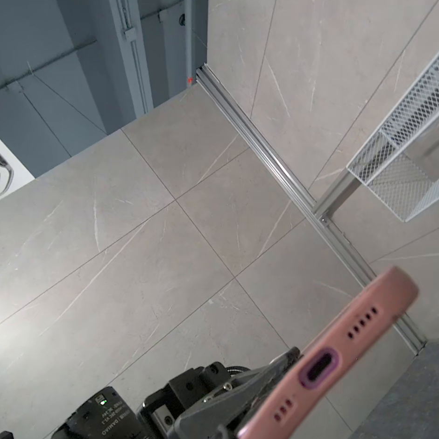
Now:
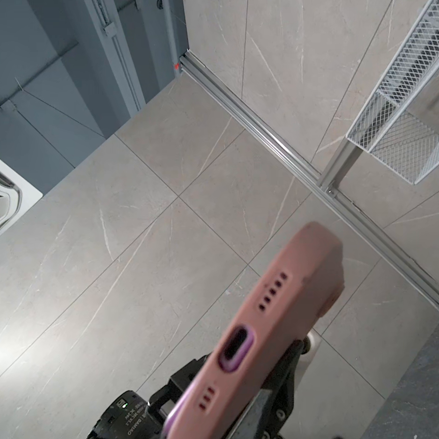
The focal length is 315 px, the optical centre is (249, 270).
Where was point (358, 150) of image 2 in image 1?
[357, 182]
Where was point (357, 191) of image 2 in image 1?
[349, 223]
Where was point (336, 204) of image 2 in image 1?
[328, 233]
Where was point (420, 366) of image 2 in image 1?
[390, 402]
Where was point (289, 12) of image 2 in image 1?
[307, 45]
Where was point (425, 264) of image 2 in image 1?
hidden
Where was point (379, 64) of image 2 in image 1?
[384, 107]
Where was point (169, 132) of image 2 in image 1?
[175, 137]
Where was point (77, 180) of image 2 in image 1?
[76, 167]
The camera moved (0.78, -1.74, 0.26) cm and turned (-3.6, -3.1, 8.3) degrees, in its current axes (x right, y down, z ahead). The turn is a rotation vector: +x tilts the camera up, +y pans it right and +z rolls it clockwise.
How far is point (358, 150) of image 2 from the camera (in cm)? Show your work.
Same point in image 1: (357, 182)
Lens distortion: small, but non-square pixels can throw off triangulation
Estimated depth ≈ 68.9 cm
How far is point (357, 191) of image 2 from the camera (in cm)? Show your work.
Same point in image 1: (349, 223)
Lens distortion: small
With the camera's turn undone = (349, 223) rotated by (3.6, 3.1, -8.3) degrees = (360, 186)
Disparity in y = 186 - 191 = -5 px, too small to triangulate
Estimated depth ≈ 79.6 cm
